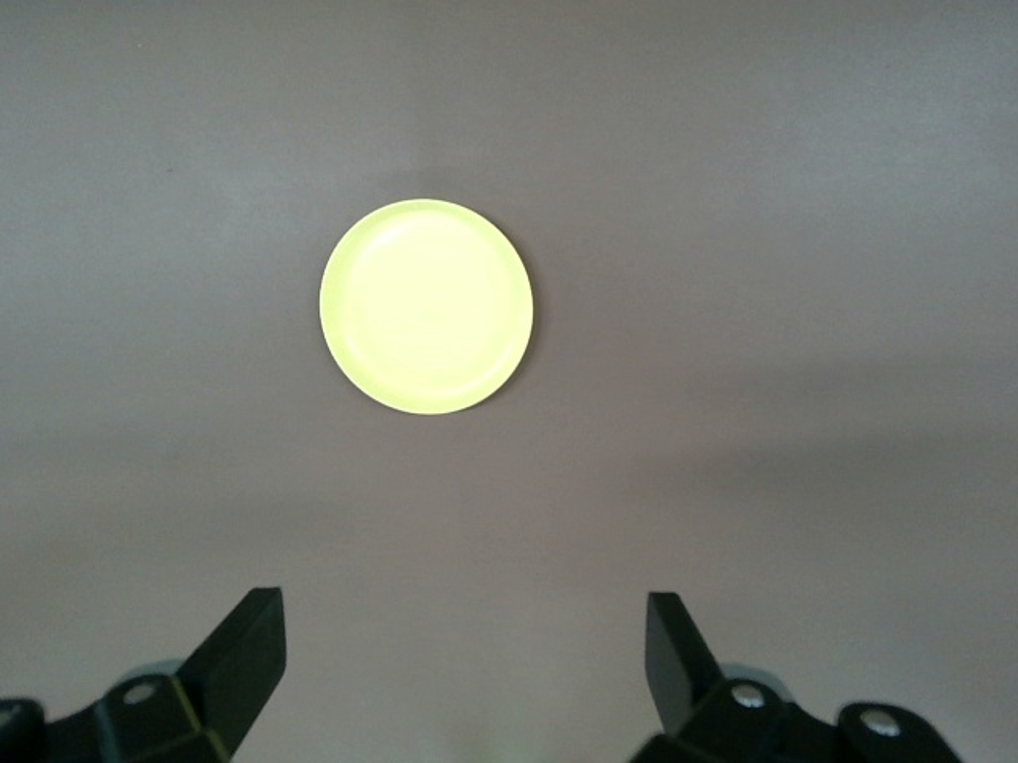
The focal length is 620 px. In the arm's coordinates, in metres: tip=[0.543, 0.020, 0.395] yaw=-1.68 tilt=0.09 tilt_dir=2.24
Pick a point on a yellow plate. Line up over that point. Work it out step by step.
Yellow plate: at (425, 305)
Going straight down, the gripper lands at: (524, 372)
Gap right in the picture: about -0.087 m
Gap up in the picture: about 0.060 m
Picture right, in the arm's axes = (cos(yaw), sin(yaw)) = (cos(-1.68), sin(-1.68)) = (-0.109, -0.994)
Picture up, in the arm's axes = (-sin(yaw), cos(yaw)) = (0.994, -0.109)
Move = gap right * picture right + gap up * picture up = -0.087 * (-0.109, -0.994) + 0.060 * (0.994, -0.109) = (0.069, 0.080) m
Target = tip + move = (0.543, 0.020) + (0.069, 0.080) = (0.612, 0.100) m
Distance to move = sqrt(0.069^2 + 0.080^2) = 0.106 m
Lined up before moving (within 0.02 m)? 0.106 >= 0.02, so no
